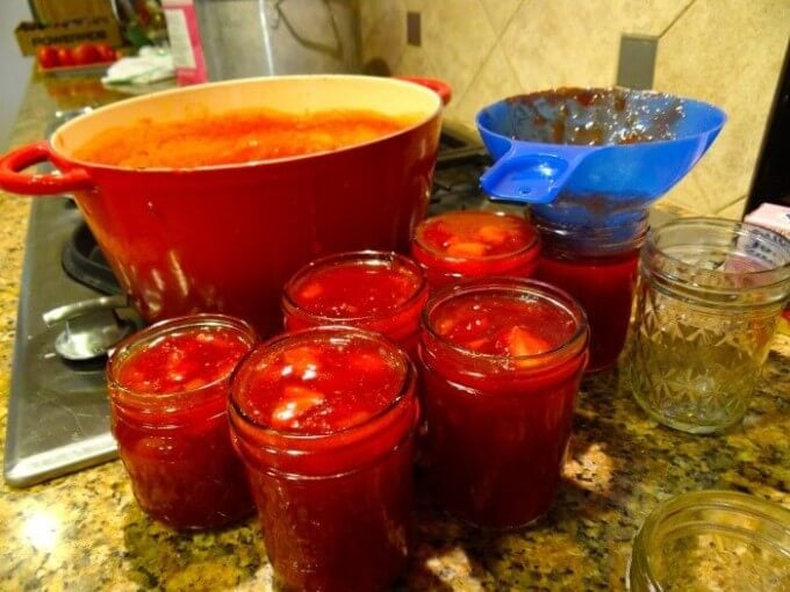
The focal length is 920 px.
the blue plastic funnel at (593, 149) z-depth: 47.5 cm
range to the glass jar at (500, 396): 44.3 cm
front-most of the cardboard box at (67, 34), the spot at pixel (561, 173): the spot at pixel (561, 173)
distance the blue plastic funnel at (593, 149) to the cardboard box at (67, 34): 143.3 cm
the spot at pixel (515, 257) camera depth: 52.1 cm
the spot at pixel (744, 330) depth from viewpoint: 50.5 cm
the spot at pixel (594, 389) depth value: 55.7 cm
